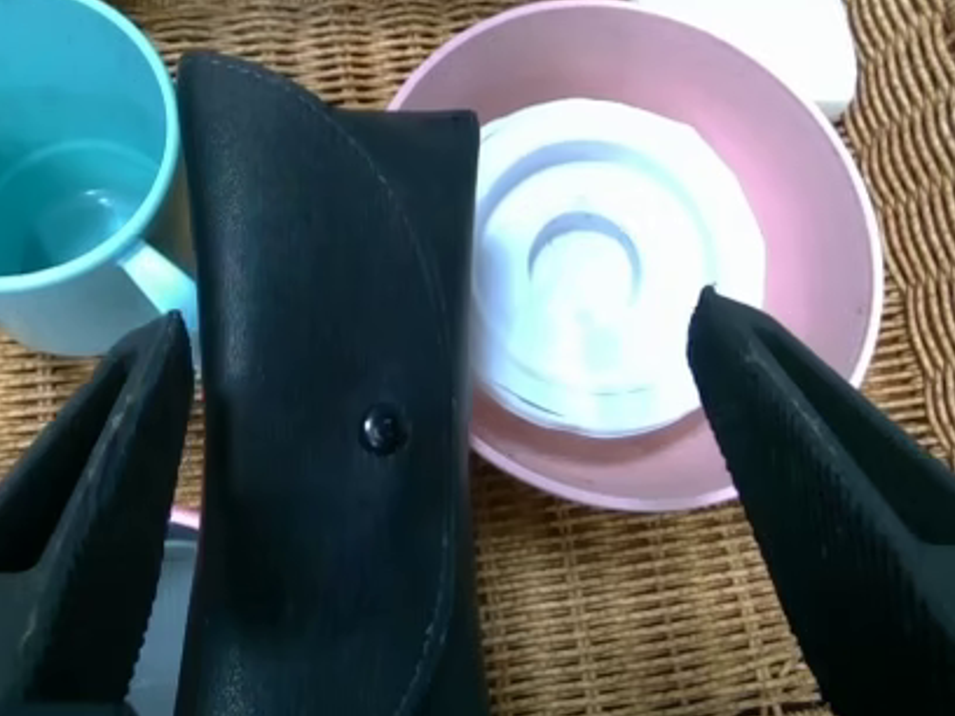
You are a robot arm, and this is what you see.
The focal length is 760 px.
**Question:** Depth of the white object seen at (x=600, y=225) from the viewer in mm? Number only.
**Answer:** 241

